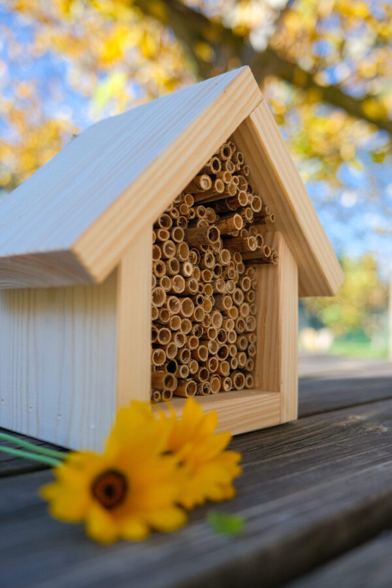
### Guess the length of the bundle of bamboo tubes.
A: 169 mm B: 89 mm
A

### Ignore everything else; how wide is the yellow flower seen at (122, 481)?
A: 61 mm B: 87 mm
A

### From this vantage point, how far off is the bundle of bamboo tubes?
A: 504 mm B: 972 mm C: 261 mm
A

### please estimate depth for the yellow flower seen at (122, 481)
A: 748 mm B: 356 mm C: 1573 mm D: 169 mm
B

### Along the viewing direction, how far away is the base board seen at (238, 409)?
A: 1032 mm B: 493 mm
B

